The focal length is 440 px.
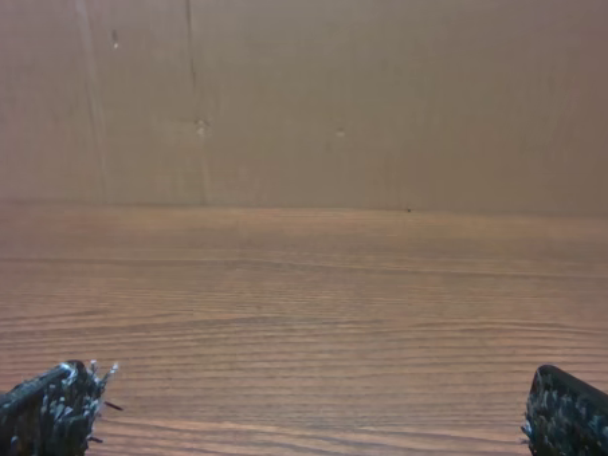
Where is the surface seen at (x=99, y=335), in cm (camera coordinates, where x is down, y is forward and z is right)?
(9.4, 38.4, -17.7)

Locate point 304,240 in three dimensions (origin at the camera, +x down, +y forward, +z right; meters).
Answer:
(0.016, 0.537, 0.001)

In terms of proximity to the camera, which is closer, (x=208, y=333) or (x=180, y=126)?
(x=208, y=333)

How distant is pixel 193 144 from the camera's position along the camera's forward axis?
0.60 meters

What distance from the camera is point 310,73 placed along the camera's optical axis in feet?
1.81

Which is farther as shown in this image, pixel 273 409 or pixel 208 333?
pixel 208 333

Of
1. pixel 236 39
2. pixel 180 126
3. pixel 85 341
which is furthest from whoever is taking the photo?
pixel 180 126

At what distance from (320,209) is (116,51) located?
336mm

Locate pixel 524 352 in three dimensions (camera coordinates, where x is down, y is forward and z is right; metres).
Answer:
(0.103, 0.356, 0.184)

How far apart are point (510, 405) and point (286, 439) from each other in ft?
0.53

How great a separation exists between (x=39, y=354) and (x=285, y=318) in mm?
206

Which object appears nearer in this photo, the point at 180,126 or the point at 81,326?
the point at 81,326

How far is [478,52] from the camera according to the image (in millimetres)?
527

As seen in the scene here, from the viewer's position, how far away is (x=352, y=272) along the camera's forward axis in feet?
1.54

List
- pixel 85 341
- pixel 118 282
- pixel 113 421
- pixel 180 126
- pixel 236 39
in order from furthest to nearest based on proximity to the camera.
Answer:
pixel 180 126
pixel 236 39
pixel 118 282
pixel 85 341
pixel 113 421

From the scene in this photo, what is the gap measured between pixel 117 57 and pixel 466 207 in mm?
510

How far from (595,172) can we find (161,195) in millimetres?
608

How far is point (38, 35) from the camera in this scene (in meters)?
0.56

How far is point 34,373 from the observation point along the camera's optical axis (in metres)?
0.35

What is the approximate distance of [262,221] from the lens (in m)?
0.59

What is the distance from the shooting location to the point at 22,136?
618mm

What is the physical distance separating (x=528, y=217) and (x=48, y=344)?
0.58 m

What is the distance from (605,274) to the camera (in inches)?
18.00
